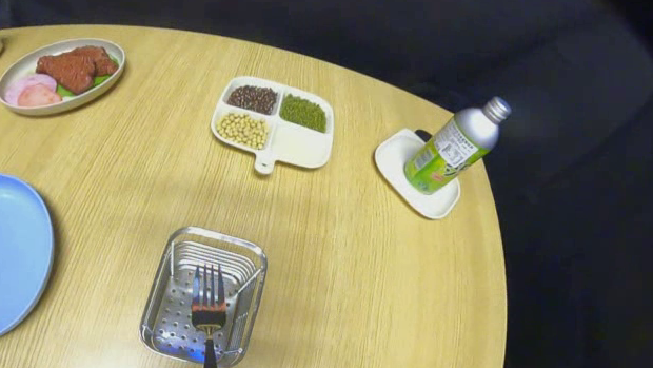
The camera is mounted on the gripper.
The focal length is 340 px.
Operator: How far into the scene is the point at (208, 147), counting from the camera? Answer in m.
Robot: Roughly 0.388 metres.
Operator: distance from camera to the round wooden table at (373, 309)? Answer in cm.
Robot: Approximately 34.6 centimetres.
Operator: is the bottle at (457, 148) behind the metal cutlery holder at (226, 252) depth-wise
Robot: Yes
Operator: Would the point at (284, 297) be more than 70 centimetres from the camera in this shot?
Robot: No
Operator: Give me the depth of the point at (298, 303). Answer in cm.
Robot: 31.8 centimetres.
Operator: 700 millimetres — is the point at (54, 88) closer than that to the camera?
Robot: Yes
